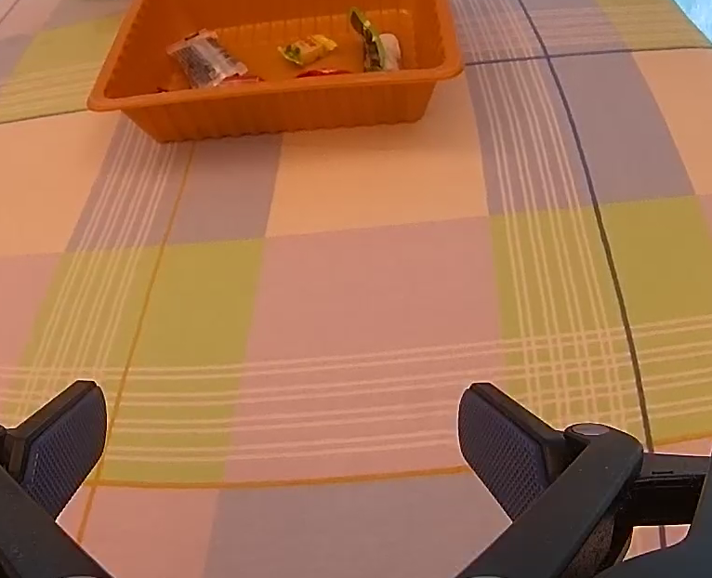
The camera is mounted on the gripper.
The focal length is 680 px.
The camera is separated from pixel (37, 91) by 60.5 cm.
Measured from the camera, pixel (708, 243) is 40.5 cm away.
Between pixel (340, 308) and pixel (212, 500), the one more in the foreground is pixel (212, 500).
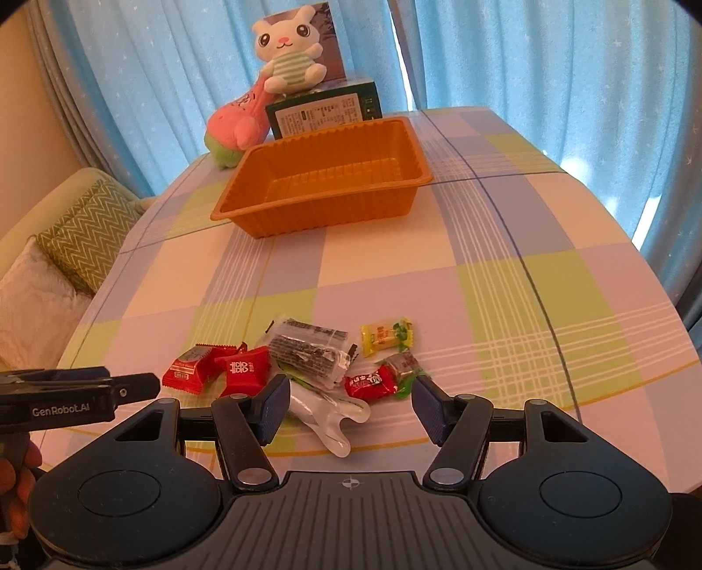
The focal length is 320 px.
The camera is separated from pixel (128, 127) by 100.6 cm.
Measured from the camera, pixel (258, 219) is 38.9 cm away.
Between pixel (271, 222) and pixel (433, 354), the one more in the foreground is pixel (433, 354).
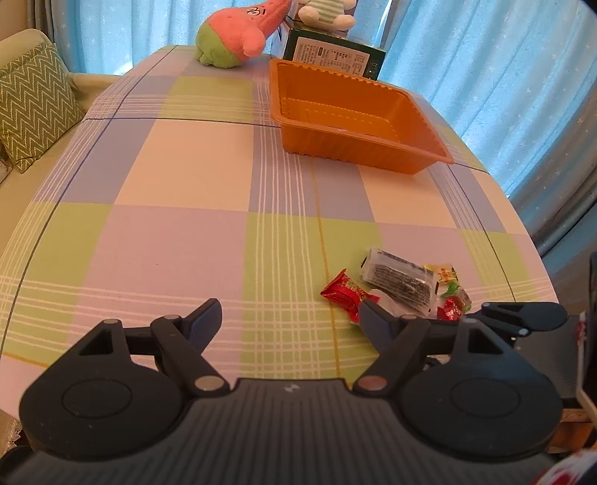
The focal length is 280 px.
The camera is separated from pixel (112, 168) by 27.4 cm.
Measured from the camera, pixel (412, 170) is 38.9 cm away.
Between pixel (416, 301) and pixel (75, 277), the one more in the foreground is pixel (75, 277).
